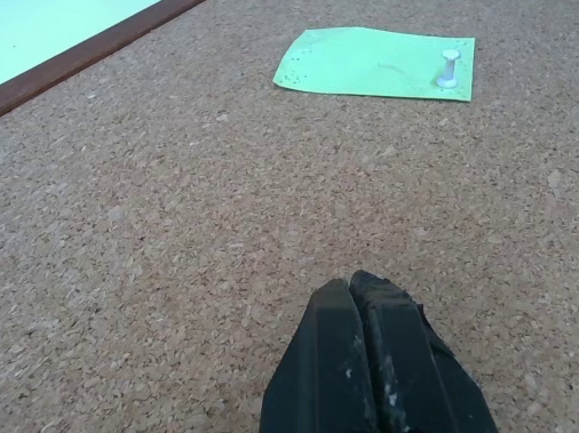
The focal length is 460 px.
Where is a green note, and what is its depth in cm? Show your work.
Pixel: (347, 59)
Edges: (284, 57), (471, 67)
Apparent span = √((471 − 284)² + (67 − 57)²) = 187 px
True span ≈ 7.5 cm
Depth = focal length × true span / apparent span = 460 × 7.5 / 187 = 18.4 cm
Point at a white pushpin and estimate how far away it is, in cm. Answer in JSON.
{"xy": [446, 80], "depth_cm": 16.8}
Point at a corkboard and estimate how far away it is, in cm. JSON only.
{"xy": [151, 217], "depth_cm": 13.1}
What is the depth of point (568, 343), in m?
0.100
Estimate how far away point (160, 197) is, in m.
0.136
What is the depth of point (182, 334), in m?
0.106
